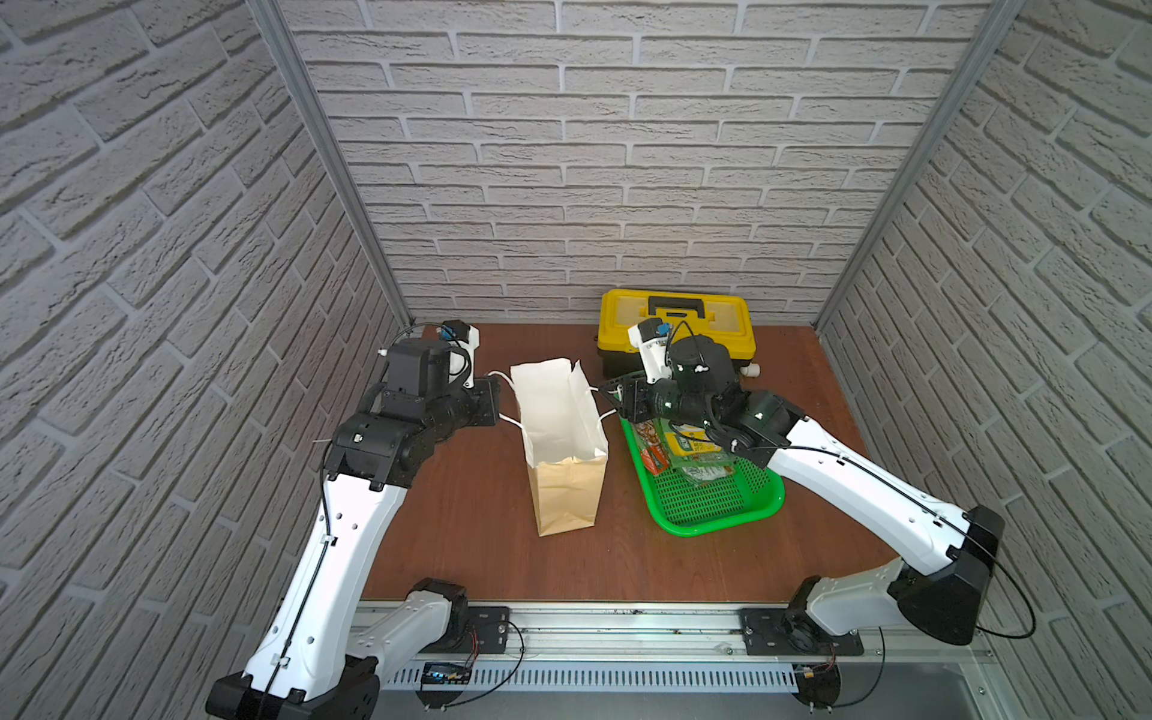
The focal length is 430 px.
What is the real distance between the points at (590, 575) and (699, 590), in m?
0.203
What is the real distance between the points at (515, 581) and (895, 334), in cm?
95.5
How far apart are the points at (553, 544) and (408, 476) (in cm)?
48.4
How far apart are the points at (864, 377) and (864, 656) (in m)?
0.618
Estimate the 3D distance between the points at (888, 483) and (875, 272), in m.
0.782
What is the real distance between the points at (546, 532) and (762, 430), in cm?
51.5
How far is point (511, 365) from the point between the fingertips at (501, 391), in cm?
10.6
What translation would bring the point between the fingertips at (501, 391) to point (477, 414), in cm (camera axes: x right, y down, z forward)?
-1.1, 2.5, -10.4
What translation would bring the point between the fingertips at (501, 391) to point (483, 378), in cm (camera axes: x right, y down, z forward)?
-0.2, -2.3, -10.8
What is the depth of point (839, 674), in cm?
72.2
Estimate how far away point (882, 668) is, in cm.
71.0
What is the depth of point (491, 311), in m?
1.241
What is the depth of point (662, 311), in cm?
102.3
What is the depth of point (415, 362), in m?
0.464
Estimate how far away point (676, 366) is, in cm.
53.0
